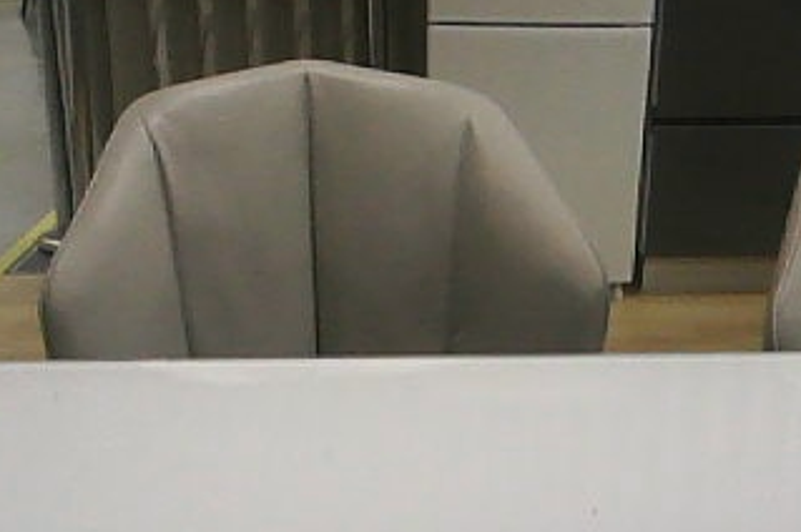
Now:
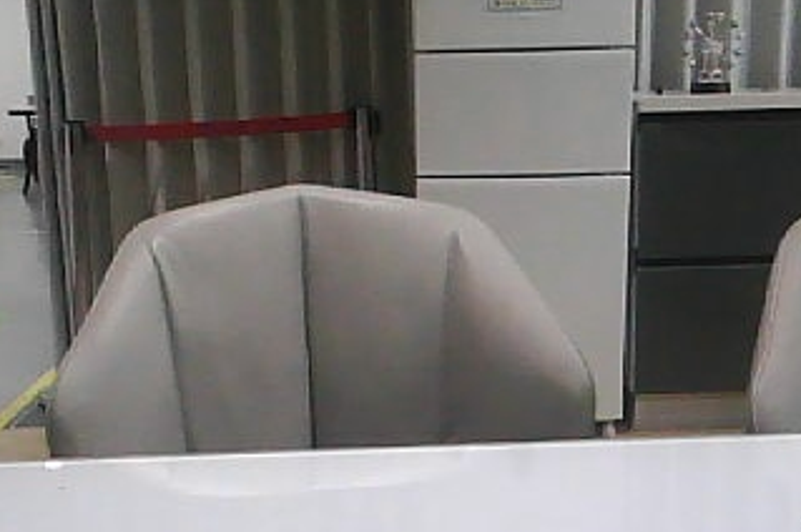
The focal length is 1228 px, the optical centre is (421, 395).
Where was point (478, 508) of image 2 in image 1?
[484, 434]
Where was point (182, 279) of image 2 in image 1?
[180, 163]
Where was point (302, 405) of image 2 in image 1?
[305, 298]
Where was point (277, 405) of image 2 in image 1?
[279, 298]
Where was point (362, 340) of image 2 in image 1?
[369, 229]
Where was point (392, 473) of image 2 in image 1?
[397, 388]
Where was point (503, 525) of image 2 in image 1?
[510, 456]
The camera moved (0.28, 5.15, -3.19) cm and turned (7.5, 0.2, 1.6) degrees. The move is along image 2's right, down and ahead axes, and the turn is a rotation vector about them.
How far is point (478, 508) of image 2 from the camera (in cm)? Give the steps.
Match in image 1: (484, 434)
Lens distortion: small
Corrected for the turn = (484, 434) rotated by (-7.5, -0.2, -1.6) degrees = (484, 595)
Shift in y = 595 - 508 = 87 px
Pixels from centre = 595 - 395 = 200 px
Depth = (focal length · move down - pixels from centre · move ahead) / shift = (1228 · 5.15 - 200 · (-3.19)) / 87 = (6324.2 - (-638)) / 87 = 6962.2 / 87 = 80.0 cm
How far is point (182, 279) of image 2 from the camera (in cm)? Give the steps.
Match in image 1: (180, 163)
Lens distortion: small
Corrected for the turn = (180, 163) rotated by (-7.5, -0.2, -1.6) degrees = (175, 333)
Shift in y = 333 - 279 = 54 px
Pixels from centre = 333 - 395 = -62 px
Depth = (focal length · move down - pixels from centre · move ahead) / shift = (1228 · 5.15 - (-62) · (-3.19)) / 54 = (6324.2 - 197.78) / 54 = 6126.42 / 54 = 113.5 cm
